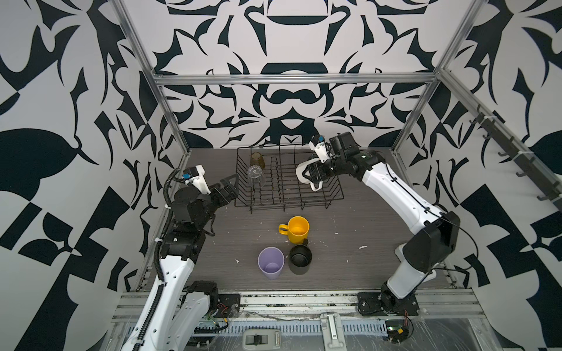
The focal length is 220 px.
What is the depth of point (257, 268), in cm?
71.6
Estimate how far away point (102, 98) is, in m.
0.702
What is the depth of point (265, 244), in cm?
89.9
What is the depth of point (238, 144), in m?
1.257
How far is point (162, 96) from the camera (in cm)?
100.6
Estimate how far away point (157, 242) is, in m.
0.525
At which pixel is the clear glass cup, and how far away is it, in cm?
(255, 173), 98.5 cm
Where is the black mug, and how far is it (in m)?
(300, 256), 0.854 m
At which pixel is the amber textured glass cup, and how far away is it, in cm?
(256, 159), 105.8 cm
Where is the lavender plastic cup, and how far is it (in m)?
(271, 259), 0.735 m
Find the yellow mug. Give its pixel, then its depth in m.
(297, 229), 0.918 m
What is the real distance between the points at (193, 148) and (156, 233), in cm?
50.5
